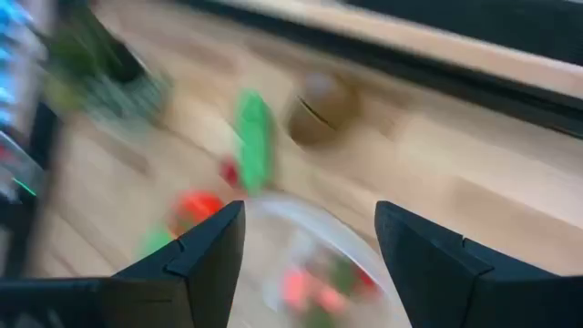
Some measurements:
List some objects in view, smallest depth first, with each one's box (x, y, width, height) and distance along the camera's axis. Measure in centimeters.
brown round object: [288, 73, 70, 73]; 22.2 cm
small red object: [355, 266, 22, 28]; 22.7 cm
green vegetable: [330, 257, 28, 39]; 23.7 cm
pink food piece: [318, 285, 29, 28]; 24.3 cm
pink food piece: [283, 269, 30, 43]; 25.1 cm
green vegetable: [238, 90, 33, 105]; 27.4 cm
small red object: [178, 191, 46, 33]; 28.4 cm
small red object: [220, 158, 20, 31]; 29.5 cm
potted green plant: [33, 4, 136, 126]; 29.7 cm

